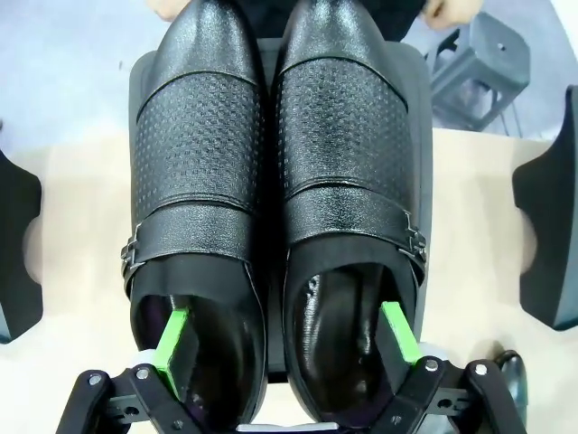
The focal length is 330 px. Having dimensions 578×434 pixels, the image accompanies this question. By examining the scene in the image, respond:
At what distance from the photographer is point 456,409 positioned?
0.278 ft

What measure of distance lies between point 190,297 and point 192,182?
0.050 m

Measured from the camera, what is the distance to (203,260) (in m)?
0.127

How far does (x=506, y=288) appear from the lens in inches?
12.19

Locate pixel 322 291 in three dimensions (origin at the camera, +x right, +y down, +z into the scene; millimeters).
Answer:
(14, 28, 128)

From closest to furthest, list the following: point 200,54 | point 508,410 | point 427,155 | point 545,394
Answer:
point 508,410 → point 200,54 → point 427,155 → point 545,394

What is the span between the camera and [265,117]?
16.5 centimetres

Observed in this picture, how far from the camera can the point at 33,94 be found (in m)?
1.075

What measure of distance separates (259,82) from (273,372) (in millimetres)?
200

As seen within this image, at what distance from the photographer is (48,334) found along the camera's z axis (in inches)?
11.34

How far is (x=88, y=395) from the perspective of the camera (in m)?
0.078

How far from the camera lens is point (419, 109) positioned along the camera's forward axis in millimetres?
209

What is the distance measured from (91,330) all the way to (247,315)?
267 mm

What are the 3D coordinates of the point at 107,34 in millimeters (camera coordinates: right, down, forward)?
(-797, -824, 1116)

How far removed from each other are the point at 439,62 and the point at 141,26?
4.045 feet

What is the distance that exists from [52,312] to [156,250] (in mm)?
279

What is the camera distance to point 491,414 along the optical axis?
0.223ft

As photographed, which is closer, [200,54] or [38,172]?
[200,54]

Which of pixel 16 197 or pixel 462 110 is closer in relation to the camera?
pixel 16 197

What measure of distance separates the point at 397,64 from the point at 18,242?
390 mm

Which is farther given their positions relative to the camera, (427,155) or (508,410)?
(427,155)

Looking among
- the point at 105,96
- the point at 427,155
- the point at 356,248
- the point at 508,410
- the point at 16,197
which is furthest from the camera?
the point at 105,96

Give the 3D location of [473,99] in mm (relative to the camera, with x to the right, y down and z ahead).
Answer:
(760, -501, 1127)
